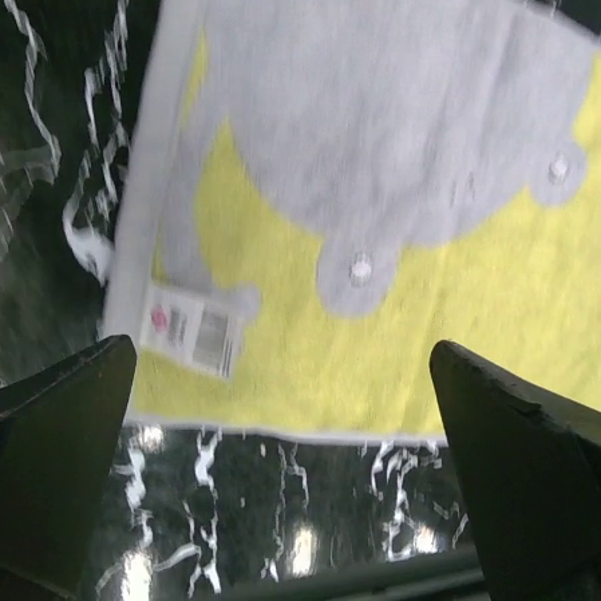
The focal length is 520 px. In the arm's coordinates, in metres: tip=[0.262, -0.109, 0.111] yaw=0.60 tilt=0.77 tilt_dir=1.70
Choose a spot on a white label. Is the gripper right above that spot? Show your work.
White label: pixel (189, 327)
Going straight down, the gripper lands at: (211, 297)
Error right in the picture ≈ -0.009 m
Error up in the picture ≈ -0.012 m
Picture right, in the arm's axes = (cos(yaw), sin(yaw)) = (cos(0.60), sin(0.60)) = (0.825, 0.565)
Picture up, in the arm's axes = (-sin(yaw), cos(yaw)) = (-0.565, 0.825)
Move = error right × picture right + error up × picture up = -0.009 × (0.825, 0.565) + (-0.012) × (-0.565, 0.825) = (-0.001, -0.015) m
Target = tip + move = (0.262, -0.109) + (-0.001, -0.015) = (0.261, -0.124) m
Length of the move = √((-0.001)² + (-0.015)²) = 0.015 m
Lined up (within 0.02 m)? 0.015 < 0.02, so yes
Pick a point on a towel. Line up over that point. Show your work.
Towel: pixel (410, 162)
Going straight down, the gripper lands at: (211, 297)
Error right in the picture ≈ 0.110 m
Error up in the picture ≈ 0.058 m
Picture right, in the arm's axes = (cos(yaw), sin(yaw)) = (cos(0.60), sin(0.60)) = (0.825, 0.565)
Picture up, in the arm's axes = (-sin(yaw), cos(yaw)) = (-0.565, 0.825)
Move = error right × picture right + error up × picture up = 0.110 × (0.825, 0.565) + 0.058 × (-0.565, 0.825) = (0.058, 0.110) m
Target = tip + move = (0.262, -0.109) + (0.058, 0.110) = (0.320, 0.001) m
Length of the move = √(0.058² + 0.110²) = 0.124 m
Lined up to begin with (within 0.02 m)? 0.124 ≥ 0.02, so no
